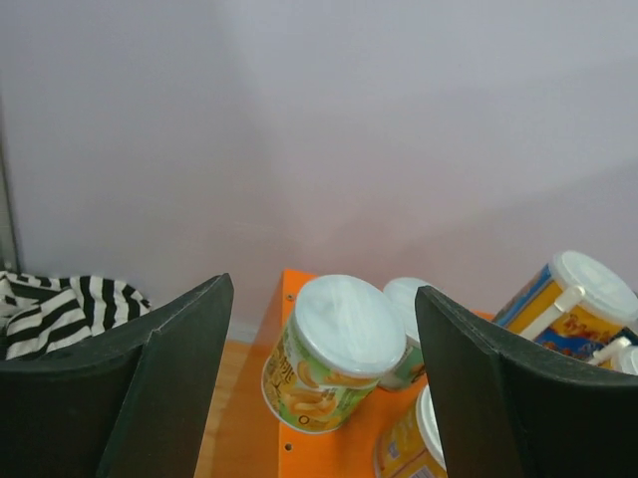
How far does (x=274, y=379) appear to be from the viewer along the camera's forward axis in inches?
10.39

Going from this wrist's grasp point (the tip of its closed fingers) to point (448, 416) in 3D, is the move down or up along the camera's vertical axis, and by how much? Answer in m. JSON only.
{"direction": "down", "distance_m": 0.030}

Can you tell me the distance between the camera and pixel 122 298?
2.147 ft

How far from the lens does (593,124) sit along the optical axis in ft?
1.652

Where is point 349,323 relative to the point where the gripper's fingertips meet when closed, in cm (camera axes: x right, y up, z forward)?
(1.6, -3.1, 9.0)

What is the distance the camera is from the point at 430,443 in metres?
0.216

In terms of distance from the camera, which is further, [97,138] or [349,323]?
[97,138]

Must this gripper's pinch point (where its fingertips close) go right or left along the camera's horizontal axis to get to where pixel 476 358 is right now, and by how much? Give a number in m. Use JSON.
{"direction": "right", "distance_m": 0.035}

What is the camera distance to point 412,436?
8.95 inches

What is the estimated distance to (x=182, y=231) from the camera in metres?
0.598

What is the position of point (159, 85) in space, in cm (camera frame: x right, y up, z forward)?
(-19.8, 18.8, 46.0)

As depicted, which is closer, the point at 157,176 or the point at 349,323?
the point at 349,323

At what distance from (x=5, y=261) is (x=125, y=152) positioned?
0.290 meters

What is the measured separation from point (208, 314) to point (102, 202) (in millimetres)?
533

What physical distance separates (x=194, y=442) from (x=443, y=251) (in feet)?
1.860

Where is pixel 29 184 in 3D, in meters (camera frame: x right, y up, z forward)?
(-0.417, 0.082, 0.542)

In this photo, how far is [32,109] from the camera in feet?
1.554

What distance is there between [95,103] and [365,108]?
0.332 meters

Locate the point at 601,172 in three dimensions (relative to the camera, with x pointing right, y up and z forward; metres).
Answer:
(0.393, 0.099, 0.547)

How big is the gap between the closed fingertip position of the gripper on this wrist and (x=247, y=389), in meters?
0.303

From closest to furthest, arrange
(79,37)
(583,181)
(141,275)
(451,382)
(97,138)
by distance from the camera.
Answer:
(451,382)
(79,37)
(97,138)
(583,181)
(141,275)

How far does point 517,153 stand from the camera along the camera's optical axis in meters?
0.527

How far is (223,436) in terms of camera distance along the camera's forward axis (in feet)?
1.621

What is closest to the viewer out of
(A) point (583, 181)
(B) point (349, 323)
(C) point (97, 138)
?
(B) point (349, 323)

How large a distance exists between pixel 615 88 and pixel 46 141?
2.381 feet

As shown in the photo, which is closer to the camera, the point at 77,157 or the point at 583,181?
the point at 77,157

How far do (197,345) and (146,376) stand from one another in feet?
0.103
